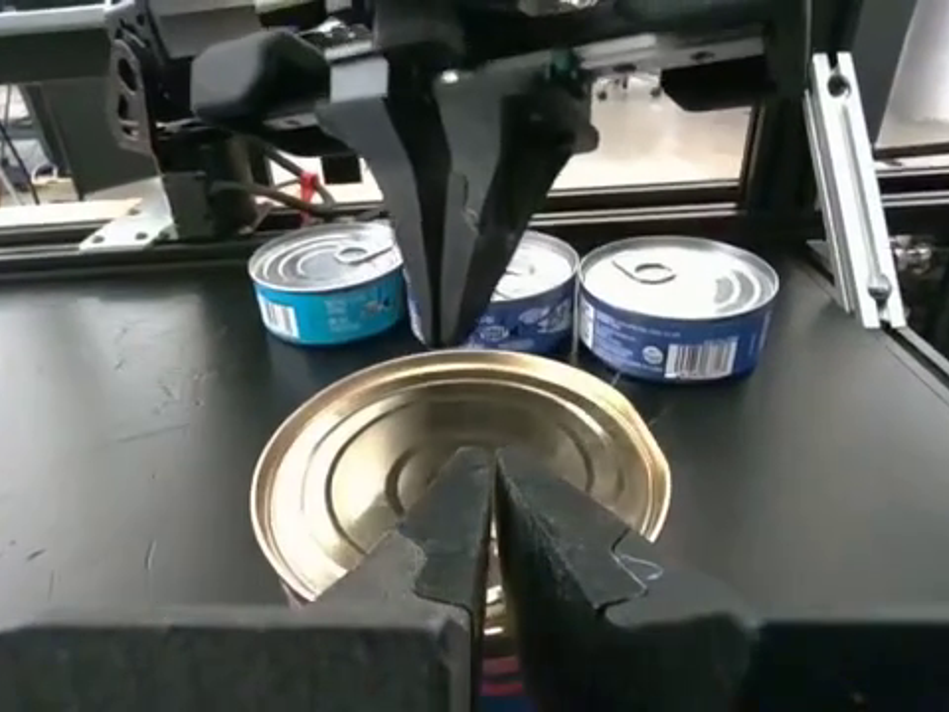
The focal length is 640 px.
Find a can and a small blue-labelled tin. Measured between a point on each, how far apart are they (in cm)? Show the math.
Can: pixel (679, 293), depth ~ 27.6 cm
Small blue-labelled tin: pixel (526, 323), depth ~ 29.0 cm
Difference across the image ~ 6.5 cm
Depth difference = 29.0 - 27.6 = 1.4 cm
Total distance = sqrt(difference across the image**2 + depth difference**2) = sqrt(6.5**2 + 1.4**2) = 6.6 cm
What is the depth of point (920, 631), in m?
0.035
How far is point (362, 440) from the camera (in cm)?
14.7
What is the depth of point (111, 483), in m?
0.247
